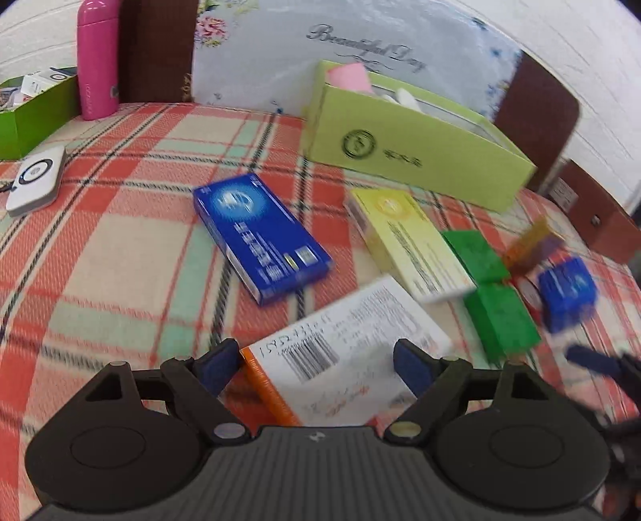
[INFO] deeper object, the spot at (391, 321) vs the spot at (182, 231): The spot at (182, 231)
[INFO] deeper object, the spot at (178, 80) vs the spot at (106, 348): The spot at (178, 80)
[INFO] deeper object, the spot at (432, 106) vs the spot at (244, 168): The spot at (432, 106)
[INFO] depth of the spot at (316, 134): 10.7 inches
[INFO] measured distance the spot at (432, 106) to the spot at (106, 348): 18.8 inches
